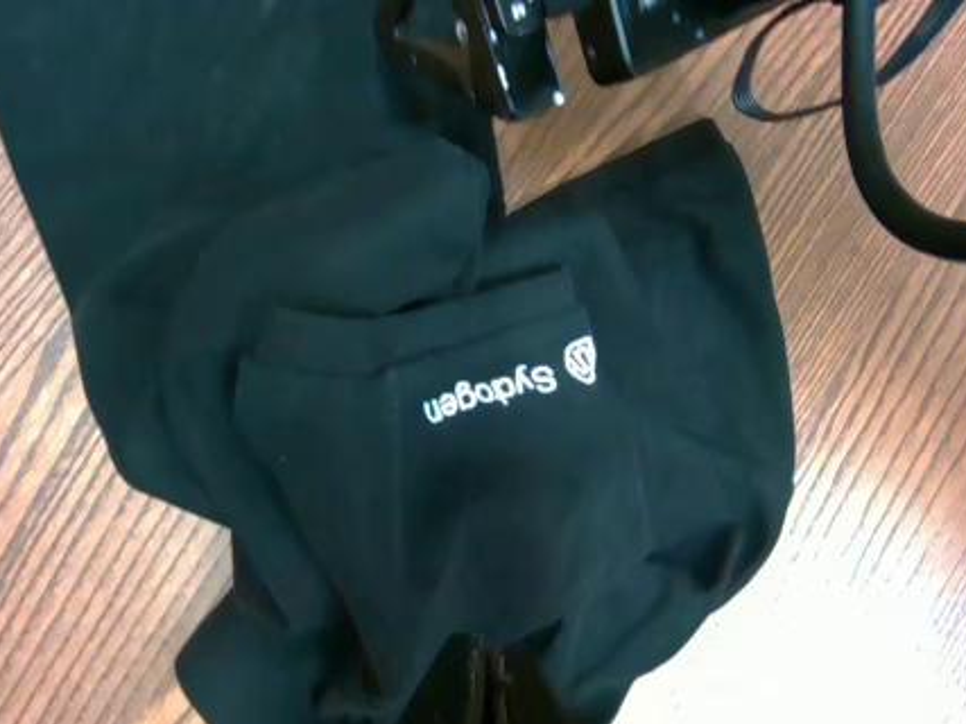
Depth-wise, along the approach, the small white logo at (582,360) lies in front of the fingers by 0.209 metres.
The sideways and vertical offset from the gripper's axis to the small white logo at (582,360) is 0.038 metres to the right and 0.043 metres down.
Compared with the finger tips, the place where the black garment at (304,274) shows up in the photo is higher.
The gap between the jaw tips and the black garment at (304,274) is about 0.217 metres.
